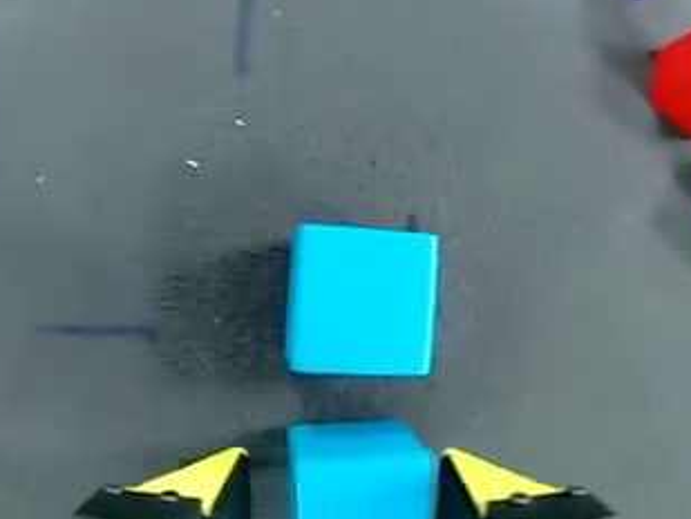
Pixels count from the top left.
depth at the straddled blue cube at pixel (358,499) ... 3.6 inches
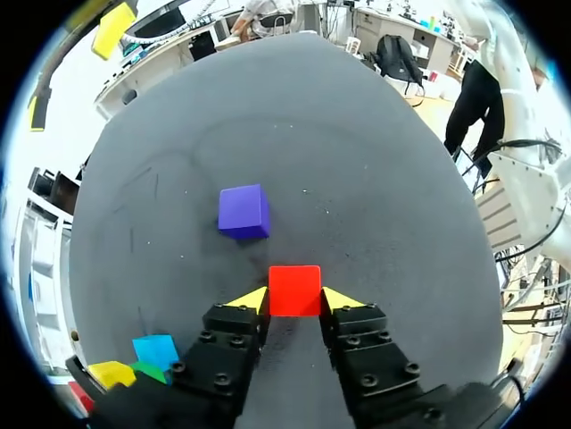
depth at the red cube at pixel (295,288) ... 4.1 inches
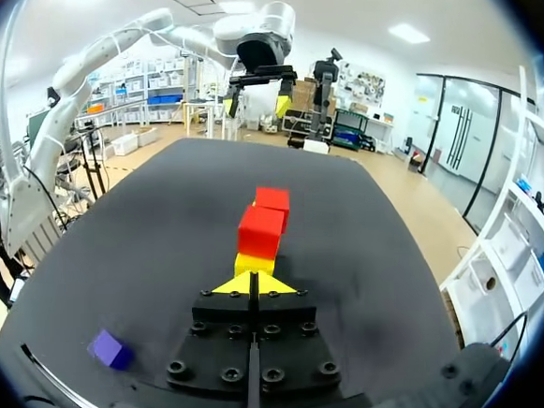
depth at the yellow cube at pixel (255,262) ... 6.1 inches
